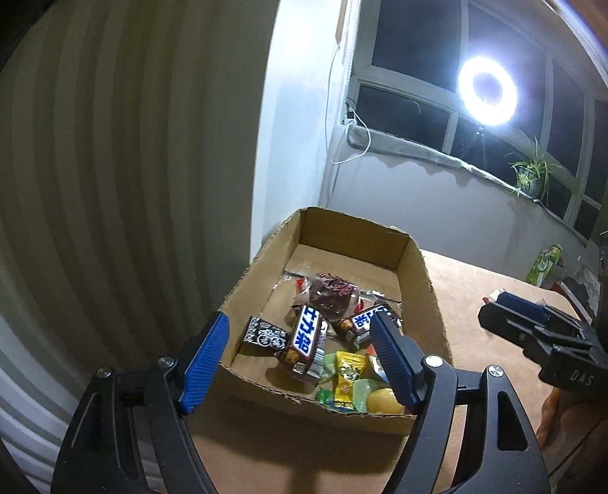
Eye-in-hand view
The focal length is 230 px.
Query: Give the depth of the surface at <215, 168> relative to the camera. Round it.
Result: 0.15m
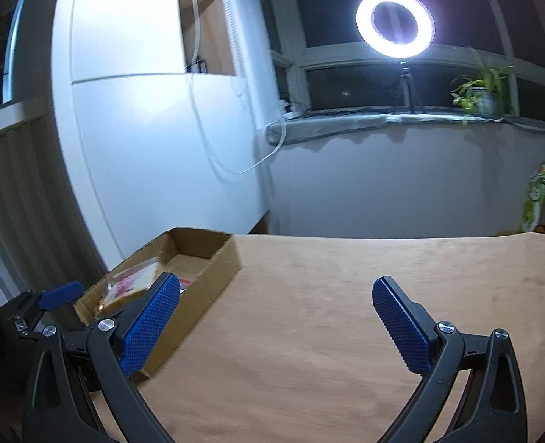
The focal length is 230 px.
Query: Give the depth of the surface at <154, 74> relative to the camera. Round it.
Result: 0.38m
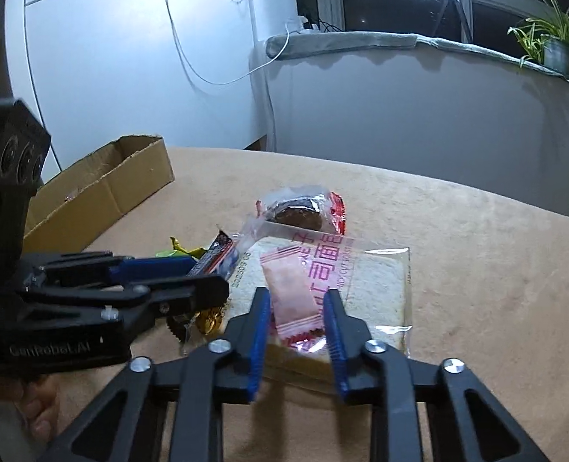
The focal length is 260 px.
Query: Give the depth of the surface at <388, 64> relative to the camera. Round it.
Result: 0.53m
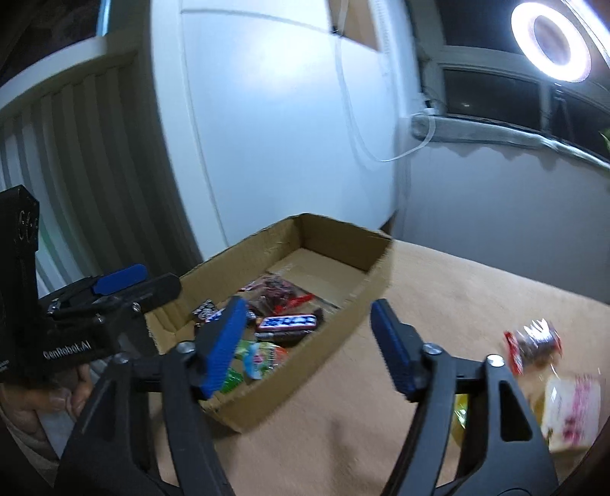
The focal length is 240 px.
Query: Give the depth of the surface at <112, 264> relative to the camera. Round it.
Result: 0.28m
